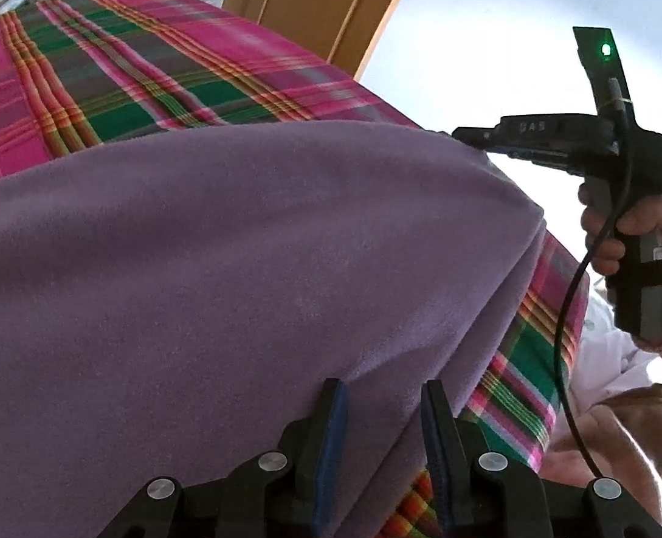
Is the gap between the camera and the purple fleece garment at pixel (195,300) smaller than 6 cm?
no
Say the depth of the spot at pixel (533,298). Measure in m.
Approximately 0.203 m.
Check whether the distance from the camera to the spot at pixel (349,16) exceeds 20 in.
yes
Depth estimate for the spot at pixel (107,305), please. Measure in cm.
It's 11.2 cm away.
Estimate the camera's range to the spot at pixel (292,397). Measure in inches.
It's 4.6 in away.
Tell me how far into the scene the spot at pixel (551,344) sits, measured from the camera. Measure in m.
The depth is 0.184 m.
